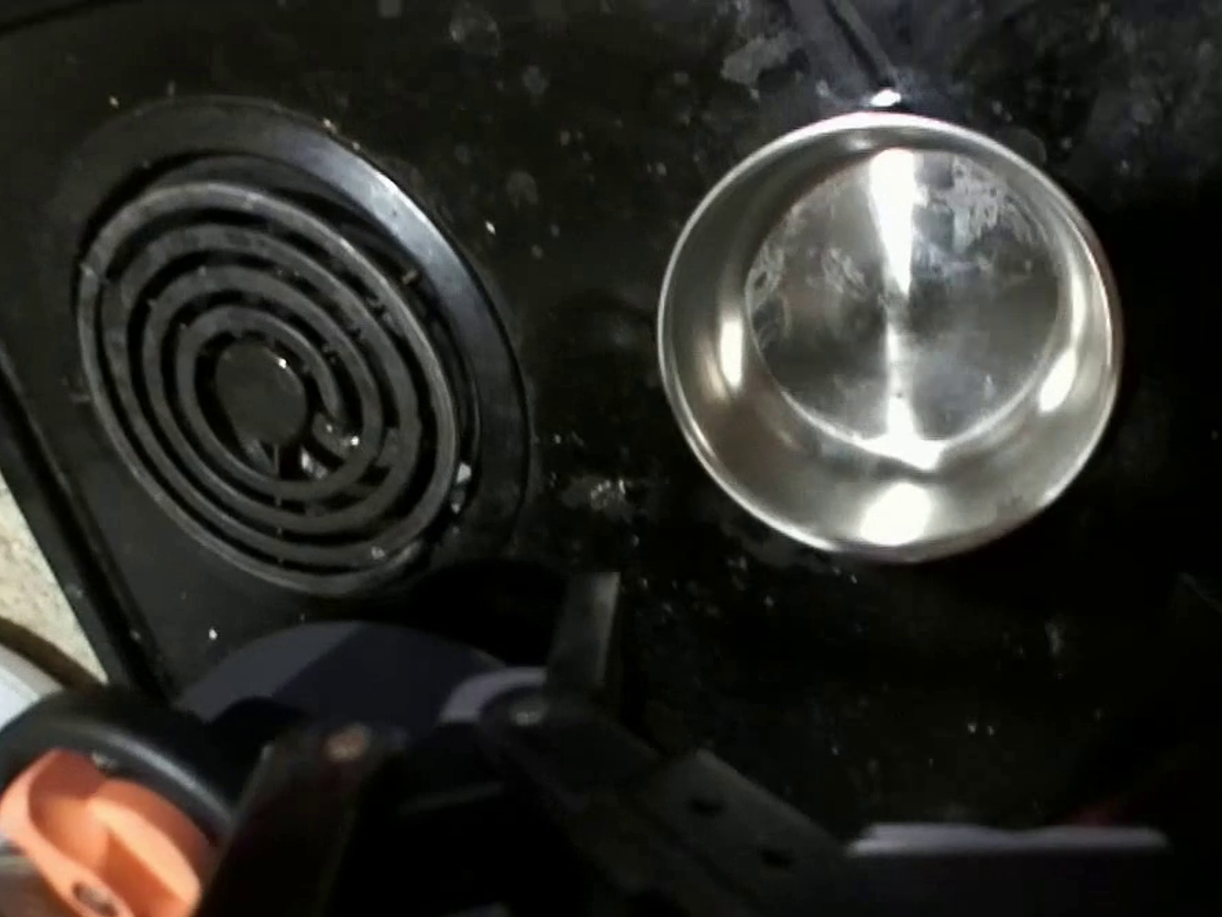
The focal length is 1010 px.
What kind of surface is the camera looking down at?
It's looking down at a black stovetop with a coil burner.
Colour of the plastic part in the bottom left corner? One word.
Orange
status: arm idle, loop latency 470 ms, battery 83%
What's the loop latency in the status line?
470 ms
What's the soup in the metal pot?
No soup, the pot is empty
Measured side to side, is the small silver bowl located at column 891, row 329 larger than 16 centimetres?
Nope.
